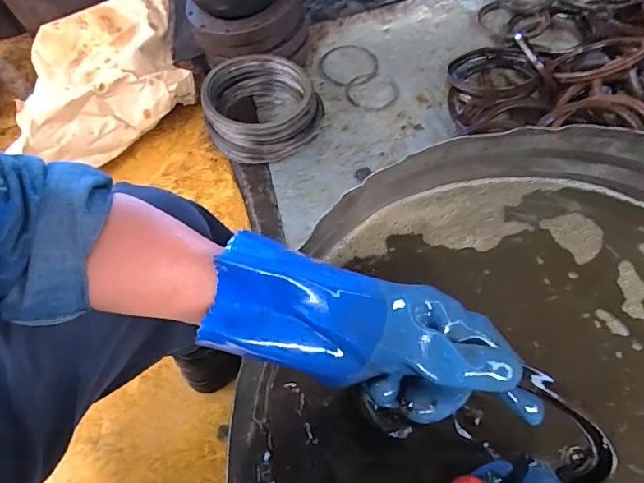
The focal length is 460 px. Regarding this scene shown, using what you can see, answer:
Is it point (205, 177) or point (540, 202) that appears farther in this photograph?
point (205, 177)

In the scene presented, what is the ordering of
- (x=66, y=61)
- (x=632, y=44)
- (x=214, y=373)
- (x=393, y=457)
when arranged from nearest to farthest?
(x=393, y=457)
(x=214, y=373)
(x=66, y=61)
(x=632, y=44)

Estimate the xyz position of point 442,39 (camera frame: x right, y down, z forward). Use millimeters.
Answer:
(280, -471, 1097)

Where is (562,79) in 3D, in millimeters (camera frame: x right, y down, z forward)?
(474, -321, 940)

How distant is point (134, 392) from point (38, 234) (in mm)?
561

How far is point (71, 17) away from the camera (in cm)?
91.0

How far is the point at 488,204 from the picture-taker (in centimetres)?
54.9

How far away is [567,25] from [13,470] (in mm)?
1320

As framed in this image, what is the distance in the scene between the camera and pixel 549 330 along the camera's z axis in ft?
1.554

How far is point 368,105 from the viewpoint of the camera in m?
0.997

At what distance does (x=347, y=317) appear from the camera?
29.7 cm

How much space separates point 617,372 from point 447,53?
0.841 m

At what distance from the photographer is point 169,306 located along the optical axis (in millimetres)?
309

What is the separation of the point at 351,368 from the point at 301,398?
6.66 inches

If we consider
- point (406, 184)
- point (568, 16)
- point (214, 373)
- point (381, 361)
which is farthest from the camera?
point (568, 16)

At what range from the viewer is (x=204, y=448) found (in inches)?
27.75

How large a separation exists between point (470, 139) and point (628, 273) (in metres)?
0.218

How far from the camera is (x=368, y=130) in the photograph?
96.7 cm

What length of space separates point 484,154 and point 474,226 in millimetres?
80

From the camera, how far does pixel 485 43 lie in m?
1.081

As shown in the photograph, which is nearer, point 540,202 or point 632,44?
point 540,202

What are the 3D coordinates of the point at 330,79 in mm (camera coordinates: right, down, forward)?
(18, -359, 1026)
